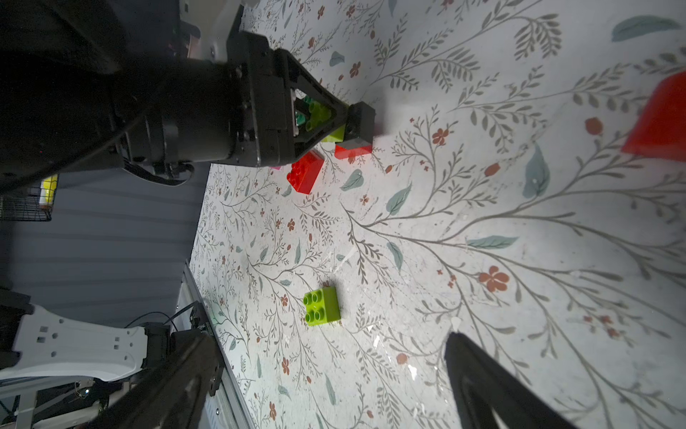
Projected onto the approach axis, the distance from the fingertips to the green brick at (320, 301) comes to 121 millimeters.
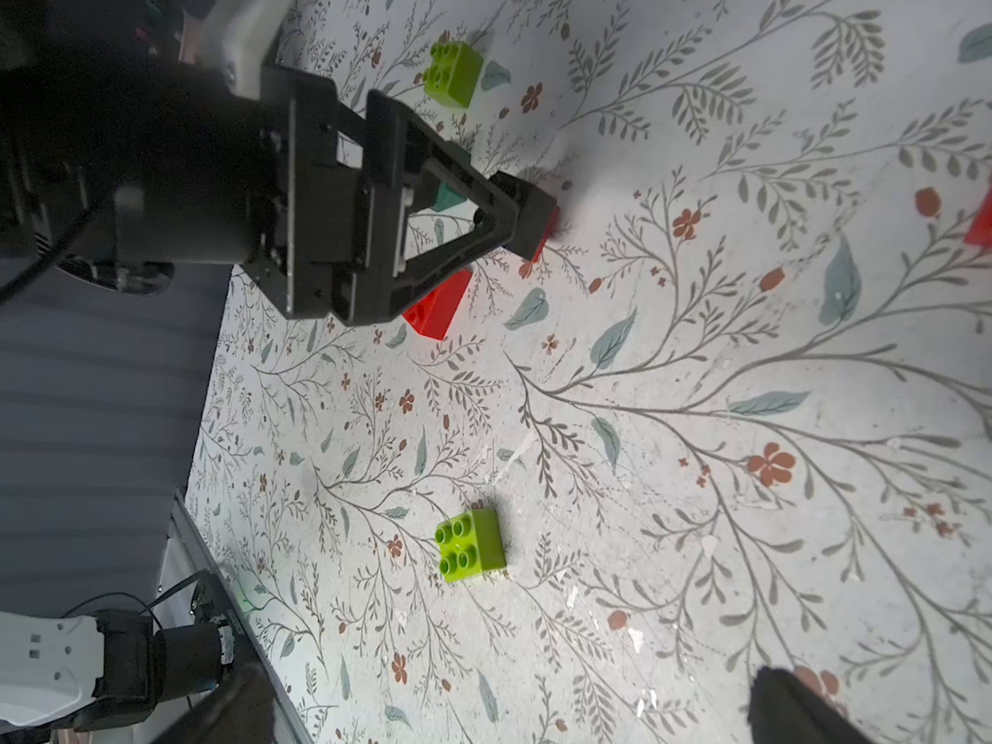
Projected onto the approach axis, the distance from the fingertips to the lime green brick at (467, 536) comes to 155 millimeters.
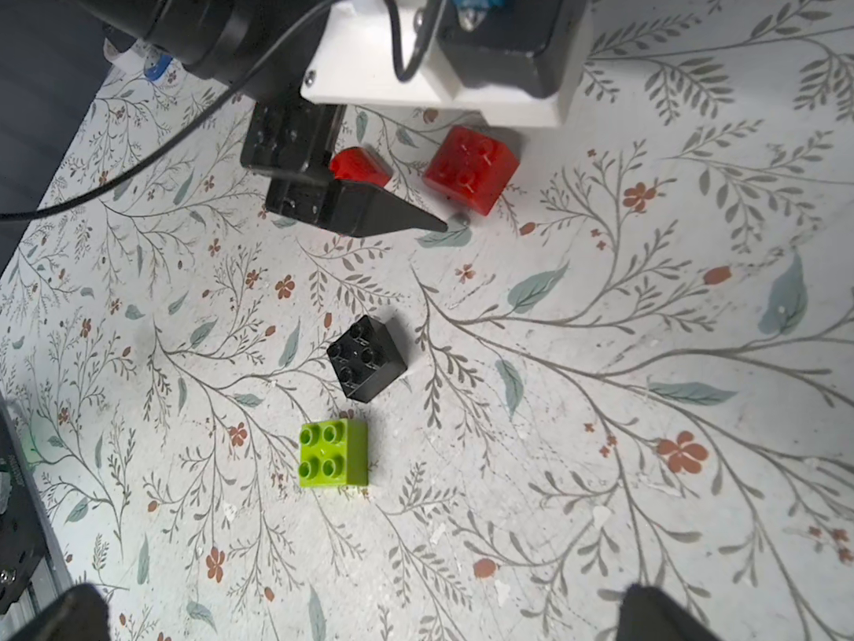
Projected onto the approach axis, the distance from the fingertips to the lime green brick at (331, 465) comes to 151 millimeters.
